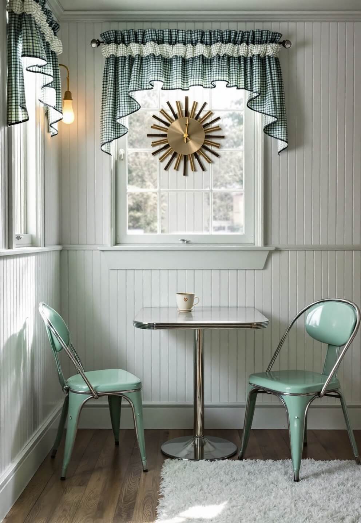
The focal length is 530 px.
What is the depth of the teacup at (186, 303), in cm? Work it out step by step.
Endpoints: (176, 301), (199, 301)
Real size ≈ 13.1 cm
Size in the image = 199 - 176 = 23 px
Depth = focal length * real size / size in the image = 530 * 13.1 / 23 = 301.9 cm
